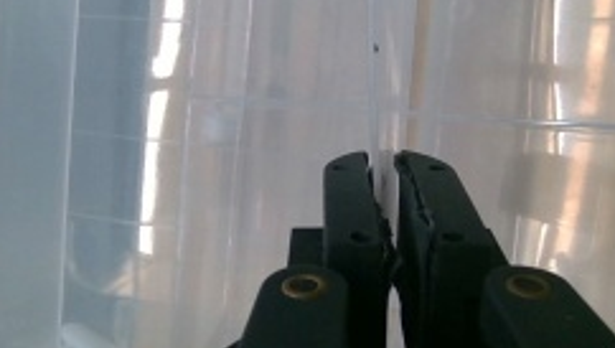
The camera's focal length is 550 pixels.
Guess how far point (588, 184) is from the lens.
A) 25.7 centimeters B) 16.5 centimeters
A
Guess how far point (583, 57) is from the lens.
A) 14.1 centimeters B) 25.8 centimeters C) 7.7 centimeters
B
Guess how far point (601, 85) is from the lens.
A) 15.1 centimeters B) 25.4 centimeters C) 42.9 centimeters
B
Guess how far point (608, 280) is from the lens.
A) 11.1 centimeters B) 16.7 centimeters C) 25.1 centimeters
C
